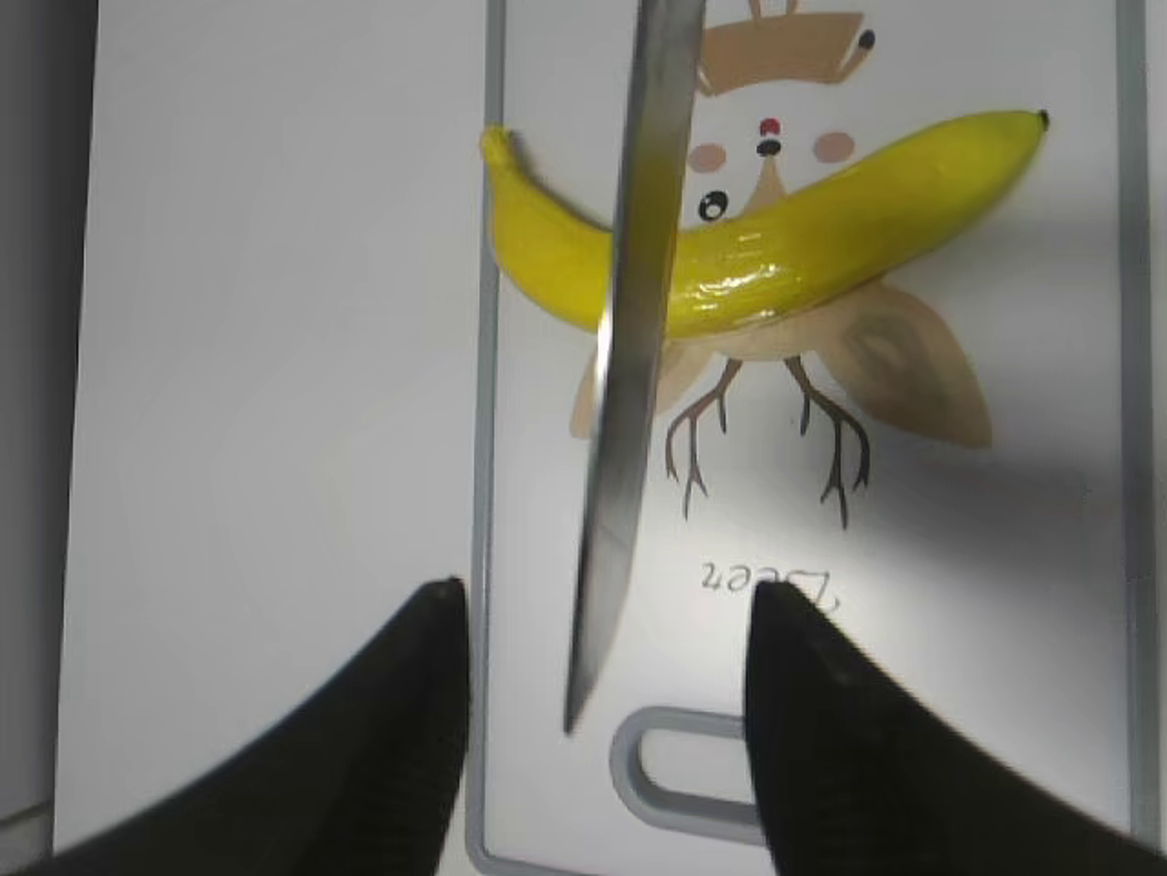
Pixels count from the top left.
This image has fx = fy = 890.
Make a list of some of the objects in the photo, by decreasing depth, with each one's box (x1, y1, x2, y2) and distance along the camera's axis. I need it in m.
white cutting board: [472, 0, 1129, 876], 0.282 m
yellow banana: [480, 111, 1048, 338], 0.266 m

